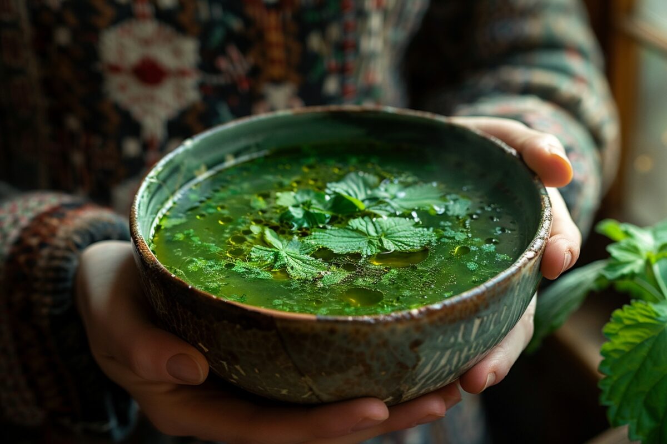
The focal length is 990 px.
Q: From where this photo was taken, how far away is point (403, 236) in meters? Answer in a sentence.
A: The distance between the lens and point (403, 236) is 0.430 meters.
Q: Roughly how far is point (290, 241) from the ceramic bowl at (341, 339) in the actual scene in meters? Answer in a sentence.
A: The distance separating point (290, 241) and the ceramic bowl at (341, 339) is roughly 0.082 meters.
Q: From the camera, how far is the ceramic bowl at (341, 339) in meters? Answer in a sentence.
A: Measured from the camera, the ceramic bowl at (341, 339) is 0.360 meters away.
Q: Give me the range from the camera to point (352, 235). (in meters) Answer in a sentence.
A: The image puts point (352, 235) at a depth of 0.433 meters.
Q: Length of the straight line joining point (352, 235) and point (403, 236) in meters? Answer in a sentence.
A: The distance from point (352, 235) to point (403, 236) is 0.023 meters.
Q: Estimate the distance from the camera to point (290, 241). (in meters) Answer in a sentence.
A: Point (290, 241) appears at a camera distance of 0.431 meters.
